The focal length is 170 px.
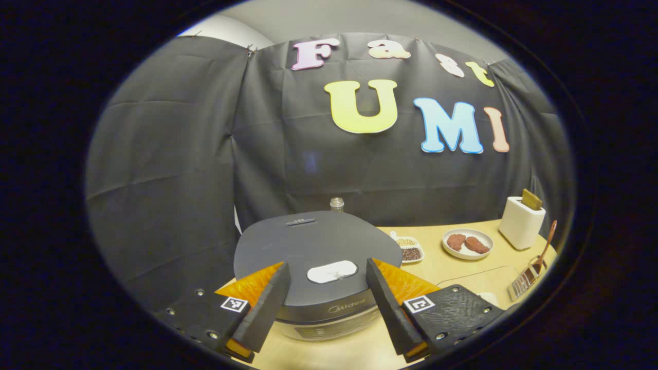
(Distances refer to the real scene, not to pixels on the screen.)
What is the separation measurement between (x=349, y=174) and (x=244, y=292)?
2.082 ft

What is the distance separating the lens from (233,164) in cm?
79.2

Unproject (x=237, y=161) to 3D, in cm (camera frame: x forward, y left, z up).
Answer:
(75.7, 48.5, 15.3)

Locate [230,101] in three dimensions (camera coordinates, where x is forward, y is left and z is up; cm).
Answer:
(70.0, 57.8, 56.6)

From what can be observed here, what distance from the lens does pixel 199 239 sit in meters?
0.562

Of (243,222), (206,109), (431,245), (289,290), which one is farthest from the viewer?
(243,222)

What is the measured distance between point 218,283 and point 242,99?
1.171 m

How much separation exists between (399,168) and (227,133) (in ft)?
2.952

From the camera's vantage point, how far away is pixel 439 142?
0.578 meters

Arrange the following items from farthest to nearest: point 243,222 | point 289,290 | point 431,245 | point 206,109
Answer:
1. point 243,222
2. point 206,109
3. point 431,245
4. point 289,290

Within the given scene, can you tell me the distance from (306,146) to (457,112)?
2.485 ft

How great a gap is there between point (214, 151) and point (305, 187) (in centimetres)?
52.7

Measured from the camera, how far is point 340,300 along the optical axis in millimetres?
104

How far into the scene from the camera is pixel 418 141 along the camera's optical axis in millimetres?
601

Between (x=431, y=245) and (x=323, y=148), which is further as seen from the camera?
(x=323, y=148)

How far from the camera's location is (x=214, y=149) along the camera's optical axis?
2.195 ft

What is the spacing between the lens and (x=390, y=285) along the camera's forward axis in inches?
3.32

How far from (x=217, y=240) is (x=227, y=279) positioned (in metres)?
0.285

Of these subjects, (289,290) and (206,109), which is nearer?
(289,290)

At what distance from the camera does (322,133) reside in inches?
26.44

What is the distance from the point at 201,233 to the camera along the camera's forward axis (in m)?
0.583

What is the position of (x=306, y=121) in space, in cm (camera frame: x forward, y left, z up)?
(67.8, 10.2, 33.5)

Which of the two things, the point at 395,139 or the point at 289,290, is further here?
the point at 395,139
